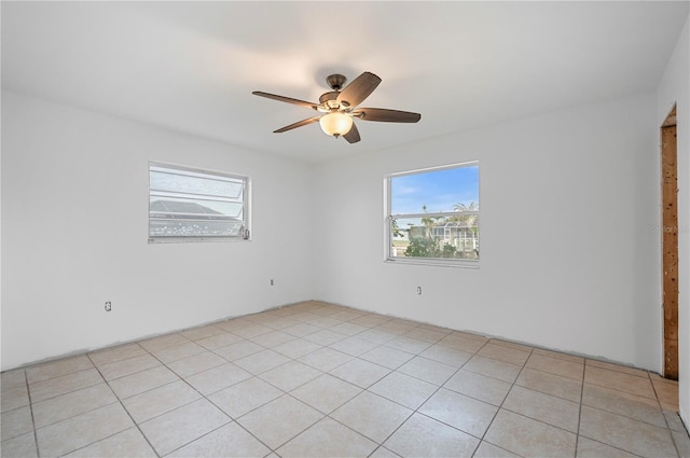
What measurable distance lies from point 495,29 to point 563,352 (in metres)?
3.04

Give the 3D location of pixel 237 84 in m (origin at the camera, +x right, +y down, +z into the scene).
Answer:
(-0.91, -1.23, 2.61)

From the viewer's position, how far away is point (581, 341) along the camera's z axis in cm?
302

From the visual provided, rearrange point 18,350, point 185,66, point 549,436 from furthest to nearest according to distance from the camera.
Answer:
point 18,350, point 185,66, point 549,436

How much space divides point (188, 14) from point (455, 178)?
3.31 metres

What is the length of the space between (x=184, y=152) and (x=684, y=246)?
190 inches

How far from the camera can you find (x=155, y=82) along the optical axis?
8.50 ft

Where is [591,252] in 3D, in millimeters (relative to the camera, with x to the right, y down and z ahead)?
(2385, 230, 2973)

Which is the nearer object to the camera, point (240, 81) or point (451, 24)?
point (451, 24)

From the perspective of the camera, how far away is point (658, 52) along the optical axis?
2.14 m

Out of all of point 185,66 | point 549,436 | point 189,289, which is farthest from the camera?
point 189,289

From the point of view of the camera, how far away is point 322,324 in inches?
161

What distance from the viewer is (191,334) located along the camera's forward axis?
3750 mm

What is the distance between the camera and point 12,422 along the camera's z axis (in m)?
2.00

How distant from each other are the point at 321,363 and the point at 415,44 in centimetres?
274

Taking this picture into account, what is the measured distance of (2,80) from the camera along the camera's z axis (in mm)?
2537

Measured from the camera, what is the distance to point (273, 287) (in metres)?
4.95

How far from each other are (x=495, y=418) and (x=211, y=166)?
4.14m

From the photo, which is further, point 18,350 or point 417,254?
point 417,254

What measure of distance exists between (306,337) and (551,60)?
3458 mm

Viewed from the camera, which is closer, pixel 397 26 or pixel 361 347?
pixel 397 26

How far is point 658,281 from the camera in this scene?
8.76 feet

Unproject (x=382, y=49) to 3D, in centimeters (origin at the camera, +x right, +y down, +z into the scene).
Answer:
(25, -123, 210)
